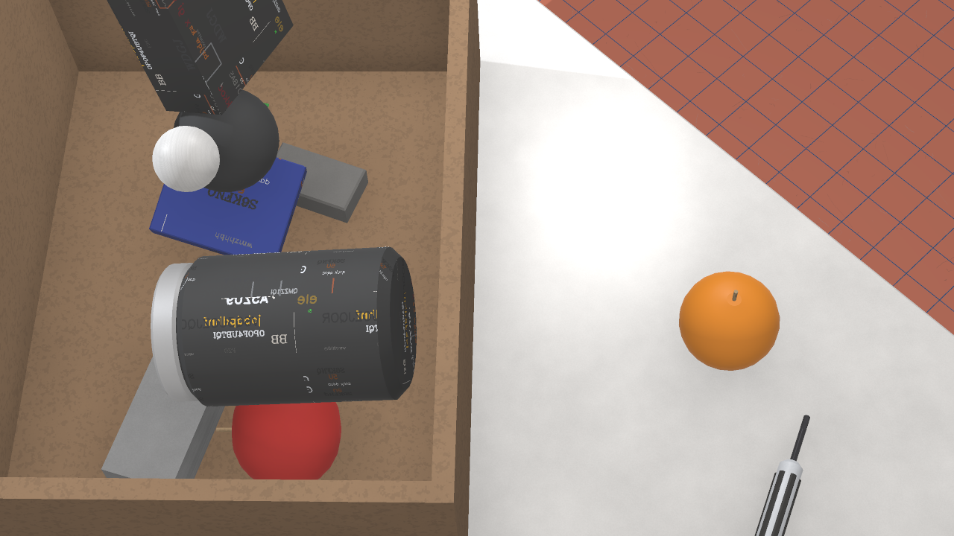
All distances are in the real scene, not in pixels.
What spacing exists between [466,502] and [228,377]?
0.163 metres

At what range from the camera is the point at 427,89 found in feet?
3.705

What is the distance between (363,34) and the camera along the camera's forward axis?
110.1 centimetres

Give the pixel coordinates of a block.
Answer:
(326, 183)

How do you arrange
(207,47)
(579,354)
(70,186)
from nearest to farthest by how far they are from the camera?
(207,47)
(579,354)
(70,186)

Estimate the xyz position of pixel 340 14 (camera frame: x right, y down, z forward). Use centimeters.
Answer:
(-9.2, -17.2, 108.2)

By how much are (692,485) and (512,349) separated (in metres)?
0.145

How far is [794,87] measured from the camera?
6.249ft

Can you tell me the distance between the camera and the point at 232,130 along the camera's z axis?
97.7 cm

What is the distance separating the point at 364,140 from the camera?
1110 millimetres

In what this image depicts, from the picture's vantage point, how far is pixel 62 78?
1.106 meters

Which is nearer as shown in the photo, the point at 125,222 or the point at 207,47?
the point at 207,47

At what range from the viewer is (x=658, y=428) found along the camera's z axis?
39.41 inches

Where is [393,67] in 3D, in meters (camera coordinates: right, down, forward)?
(-0.059, -0.143, 1.134)

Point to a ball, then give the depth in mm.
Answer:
(185, 158), 941 mm

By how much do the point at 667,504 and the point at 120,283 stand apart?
0.388m

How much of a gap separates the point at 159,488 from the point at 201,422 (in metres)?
0.168

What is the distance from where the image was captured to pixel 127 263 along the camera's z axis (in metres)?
1.068

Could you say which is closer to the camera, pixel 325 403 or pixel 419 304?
pixel 325 403
